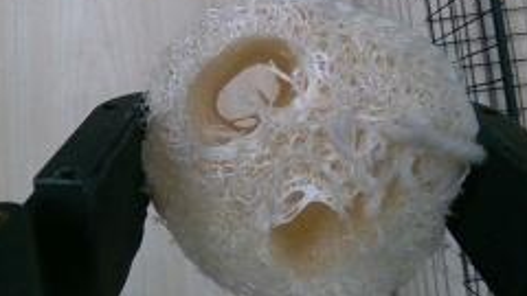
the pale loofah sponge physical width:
6 centimeters
